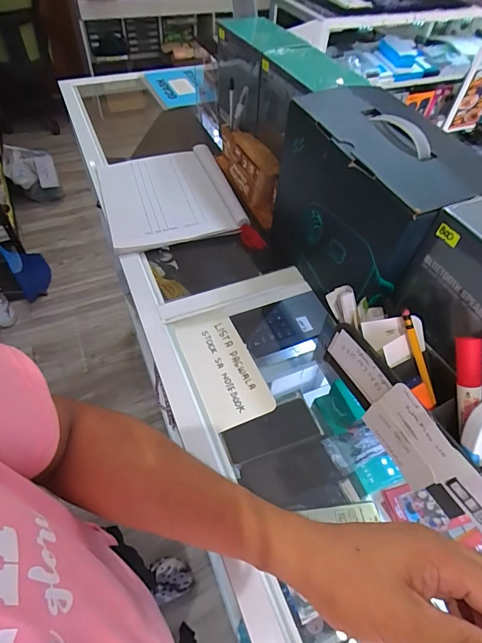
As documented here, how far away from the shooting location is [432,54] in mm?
1651

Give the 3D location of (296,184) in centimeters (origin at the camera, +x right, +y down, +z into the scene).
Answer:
(7.6, -18.5, 50.2)

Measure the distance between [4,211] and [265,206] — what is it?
1.504 meters

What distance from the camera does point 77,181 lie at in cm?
217.0

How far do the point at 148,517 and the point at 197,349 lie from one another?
0.211m

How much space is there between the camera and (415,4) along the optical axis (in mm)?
1492

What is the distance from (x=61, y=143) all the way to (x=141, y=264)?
1980 millimetres

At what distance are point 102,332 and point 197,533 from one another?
5.136ft

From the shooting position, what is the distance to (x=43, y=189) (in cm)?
195.1

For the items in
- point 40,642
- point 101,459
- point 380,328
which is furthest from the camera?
point 380,328

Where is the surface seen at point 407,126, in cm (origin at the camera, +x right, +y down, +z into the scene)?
(17.4, -20.5, 39.0)

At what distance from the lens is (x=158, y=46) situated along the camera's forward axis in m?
2.029

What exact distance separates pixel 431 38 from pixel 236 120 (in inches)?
75.64

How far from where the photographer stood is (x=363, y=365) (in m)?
0.389

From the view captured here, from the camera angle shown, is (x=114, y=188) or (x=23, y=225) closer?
(x=114, y=188)

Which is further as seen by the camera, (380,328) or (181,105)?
(181,105)

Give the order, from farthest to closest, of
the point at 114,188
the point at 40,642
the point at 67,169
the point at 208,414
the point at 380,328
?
the point at 67,169
the point at 114,188
the point at 208,414
the point at 380,328
the point at 40,642

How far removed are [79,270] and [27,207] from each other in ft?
1.678

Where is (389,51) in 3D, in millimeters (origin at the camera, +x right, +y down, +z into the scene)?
(651, -1180, 1622)

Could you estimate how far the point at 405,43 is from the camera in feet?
5.275

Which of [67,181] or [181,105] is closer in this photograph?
[181,105]

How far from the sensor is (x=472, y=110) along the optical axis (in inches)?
74.44

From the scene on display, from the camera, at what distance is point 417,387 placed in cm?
34.8
